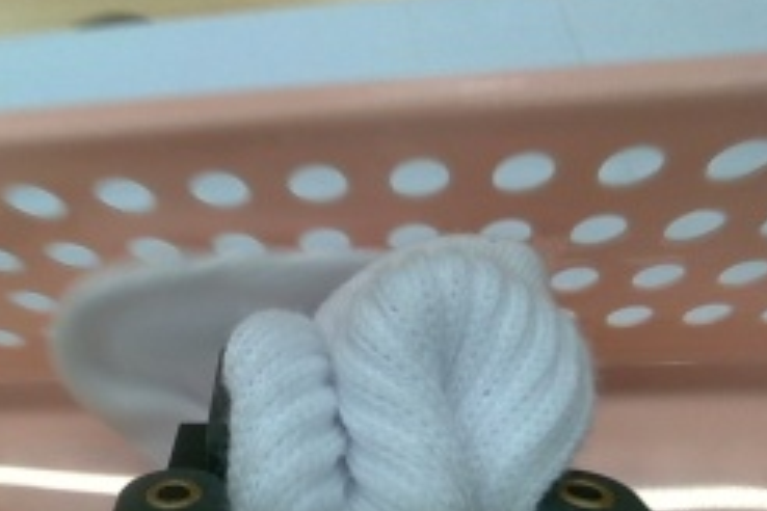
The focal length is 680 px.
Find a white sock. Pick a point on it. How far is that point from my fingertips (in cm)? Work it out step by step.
Where the fingertips would meet: at (338, 391), depth ≈ 11.2 cm
White sock: at (406, 431), depth ≈ 7.5 cm
Ahead = object depth - fingertip depth = 7.5 - 11.2 = -3.7 cm
Right of the fingertips ≈ 0.5 cm
Down from the fingertips ≈ 0.2 cm
Straight-line distance = √(ahead² + right² + down²) = √((-3.7)² + 0.5² + 0.2²) = 3.7 cm
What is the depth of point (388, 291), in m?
0.08
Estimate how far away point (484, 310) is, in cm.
8.3
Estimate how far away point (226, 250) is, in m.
0.10
